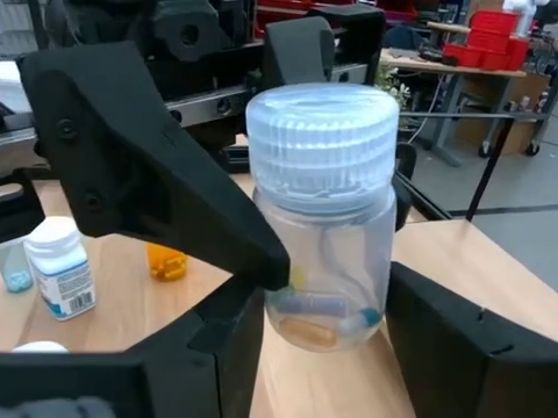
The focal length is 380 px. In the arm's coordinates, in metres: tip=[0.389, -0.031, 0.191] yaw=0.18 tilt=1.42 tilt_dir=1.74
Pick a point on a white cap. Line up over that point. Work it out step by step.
White cap: at (323, 123)
Going straight down, the gripper lands at: (321, 273)
Gap right in the image ~ -0.006 m
Gap up in the image ~ -0.013 m (measured in the arm's xy plane; from this camera angle, the point appears above the landing spot)
Image right, in the arm's axes = (cos(yaw), sin(yaw)) = (cos(0.18), sin(0.18)) = (0.984, 0.179)
Image up, in the arm's axes = (-sin(yaw), cos(yaw)) = (-0.179, 0.984)
Move = gap right * image right + gap up * image up = -0.006 * (0.984, 0.179) + (-0.013) * (-0.179, 0.984) = (-0.004, -0.014) m
Target = tip + move = (0.389, -0.031) + (-0.004, -0.014) = (0.385, -0.045) m
Distance to move = sqrt((-0.004)**2 + (-0.014)**2) = 0.015 m
Lined up to begin with (within 0.02 m)? 0.015 < 0.02, so yes
